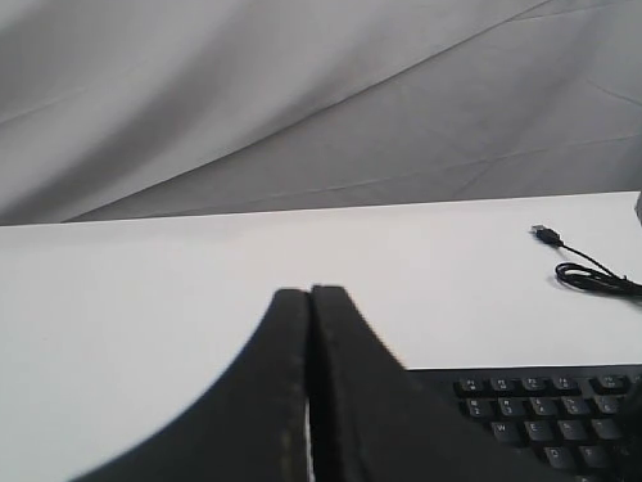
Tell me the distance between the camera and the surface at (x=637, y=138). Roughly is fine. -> 0.73 metres
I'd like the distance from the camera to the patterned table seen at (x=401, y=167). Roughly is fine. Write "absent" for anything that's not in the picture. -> absent
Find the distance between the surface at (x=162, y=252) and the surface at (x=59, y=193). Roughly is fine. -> 0.36 metres
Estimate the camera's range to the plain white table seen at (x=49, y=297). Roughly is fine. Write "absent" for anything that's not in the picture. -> 0.45 metres
